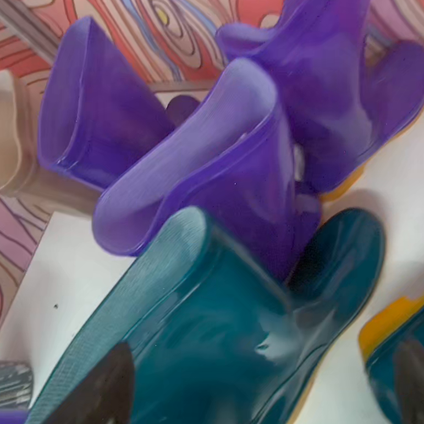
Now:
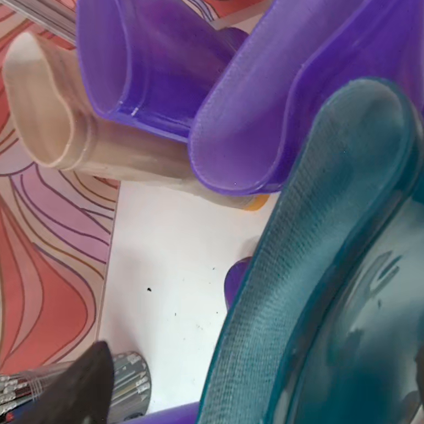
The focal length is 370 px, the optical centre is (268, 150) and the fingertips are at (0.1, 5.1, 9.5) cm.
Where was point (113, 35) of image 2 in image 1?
[70, 105]
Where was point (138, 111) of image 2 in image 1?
[74, 166]
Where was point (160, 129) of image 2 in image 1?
[89, 182]
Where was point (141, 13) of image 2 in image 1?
[98, 91]
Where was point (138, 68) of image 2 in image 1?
[82, 137]
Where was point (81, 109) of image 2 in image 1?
[31, 151]
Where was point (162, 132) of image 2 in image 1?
[90, 184]
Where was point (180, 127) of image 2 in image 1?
[105, 183]
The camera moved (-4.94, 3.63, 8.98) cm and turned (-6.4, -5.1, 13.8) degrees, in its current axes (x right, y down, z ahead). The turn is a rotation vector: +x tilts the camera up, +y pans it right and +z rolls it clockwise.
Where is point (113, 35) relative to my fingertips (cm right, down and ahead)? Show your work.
In image 1: (70, 105)
Lens distortion: small
With the camera's turn undone = (70, 105) rotated by (6.4, 5.1, -13.8) degrees = (99, 109)
Shift in y = 109 − 35 = 74 px
Pixels from centre = 109 − 150 = -41 px
Depth = (focal length × move down − pixels from centre × move ahead) ÷ shift = (370 × 3.63 − (-41) × 8.98) ÷ 74 = (1343.1 − (-368.18)) ÷ 74 = 1711.28 ÷ 74 = 23.1 cm
Right of the camera ≈ -9.7 cm
Down from the camera ≈ -6.7 cm
Offset = (right, down, depth) − fingertips = (-9.7, -6.7, 23.1) − (0.1, 5.1, 9.5) = (-9.8, -11.8, 13.6) cm
Would the fingertips close on that exact spot? no
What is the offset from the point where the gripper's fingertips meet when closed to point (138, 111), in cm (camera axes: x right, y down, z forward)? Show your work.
In image 1: (74, 166)
Lens distortion: small, but non-square pixels can throw off triangulation
Depth ≈ 23.4 cm
Right of the camera ≈ -8.2 cm
Down from the camera ≈ -2.3 cm
Offset = (right, down, depth) − fingertips = (-8.2, -2.3, 23.4) − (0.1, 5.1, 9.5) = (-8.3, -7.4, 13.9) cm
Would the fingertips close on that exact spot? no
